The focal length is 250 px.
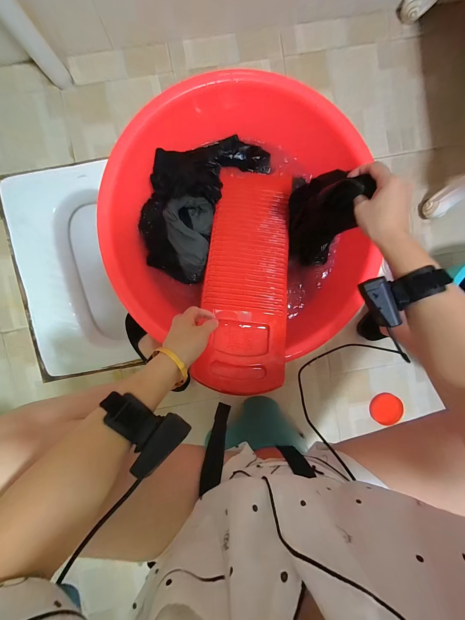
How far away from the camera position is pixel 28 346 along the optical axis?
690 mm

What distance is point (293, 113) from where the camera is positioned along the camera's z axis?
0.553 metres

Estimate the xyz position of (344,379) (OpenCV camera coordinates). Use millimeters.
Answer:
(342, 211, 758)

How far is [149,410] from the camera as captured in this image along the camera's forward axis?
28.0 cm

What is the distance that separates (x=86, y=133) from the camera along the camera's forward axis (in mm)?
661

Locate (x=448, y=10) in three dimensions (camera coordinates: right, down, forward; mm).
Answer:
(633, -877, 730)

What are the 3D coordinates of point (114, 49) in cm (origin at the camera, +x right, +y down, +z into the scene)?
(-30.4, -66.8, 63.9)

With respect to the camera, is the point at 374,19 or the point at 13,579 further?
the point at 374,19

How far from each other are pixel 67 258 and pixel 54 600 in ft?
2.387

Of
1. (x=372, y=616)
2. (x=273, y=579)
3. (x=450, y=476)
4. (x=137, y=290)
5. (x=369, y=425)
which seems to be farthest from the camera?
(x=369, y=425)

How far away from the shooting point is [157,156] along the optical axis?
55.4cm

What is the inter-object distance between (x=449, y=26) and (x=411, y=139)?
40.1 centimetres

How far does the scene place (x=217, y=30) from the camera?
64.7 cm

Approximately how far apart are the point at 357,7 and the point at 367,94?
0.195 m

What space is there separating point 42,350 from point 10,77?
27.42 inches

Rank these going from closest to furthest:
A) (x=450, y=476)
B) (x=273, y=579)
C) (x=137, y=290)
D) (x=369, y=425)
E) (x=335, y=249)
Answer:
(x=273, y=579) < (x=450, y=476) < (x=137, y=290) < (x=335, y=249) < (x=369, y=425)

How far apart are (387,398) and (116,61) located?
3.932ft

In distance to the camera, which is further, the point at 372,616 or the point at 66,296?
the point at 66,296

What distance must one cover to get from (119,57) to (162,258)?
1.746 ft

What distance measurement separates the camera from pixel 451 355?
0.288 m

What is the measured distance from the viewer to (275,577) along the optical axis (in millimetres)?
180

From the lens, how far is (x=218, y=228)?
591 mm

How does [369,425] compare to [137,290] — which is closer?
[137,290]
